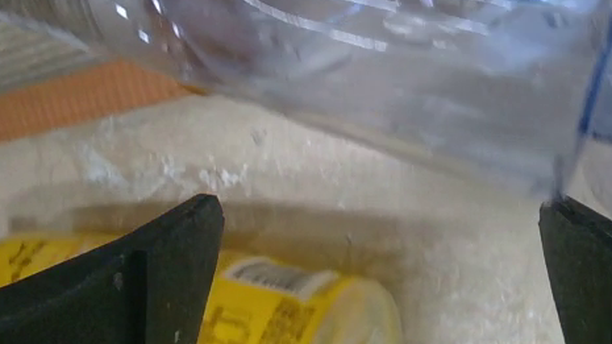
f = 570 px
Please tell me the depth of the yellow bottle as seen from the camera. (in centimetres)
~16.0 centimetres
Q: lateral offset of the yellow bottle from the end effector's fingertips. (in centimetres)
2.3 centimetres to the left
